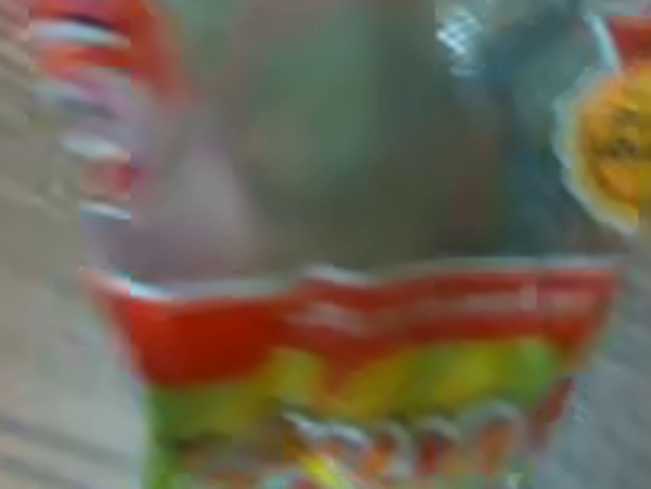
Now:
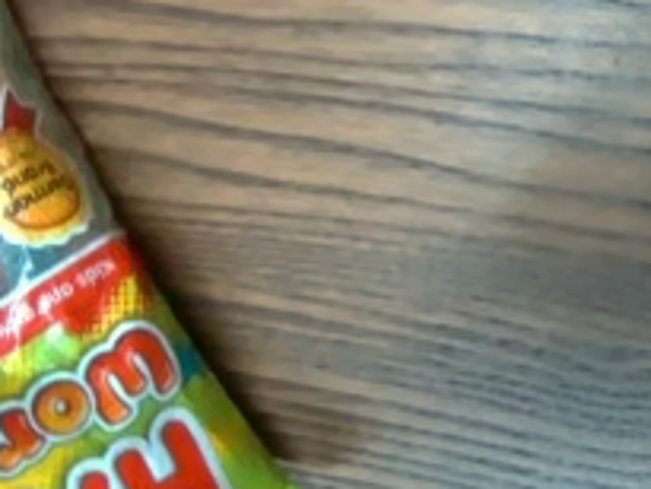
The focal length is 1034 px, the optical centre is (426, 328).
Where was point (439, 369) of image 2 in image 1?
out of view
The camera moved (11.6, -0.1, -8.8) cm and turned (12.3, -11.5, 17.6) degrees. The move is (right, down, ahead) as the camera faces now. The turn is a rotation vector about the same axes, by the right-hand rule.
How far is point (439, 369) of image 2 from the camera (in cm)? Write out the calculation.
Match in image 1: out of view, so can't triangulate
Depth: about 21.9 cm
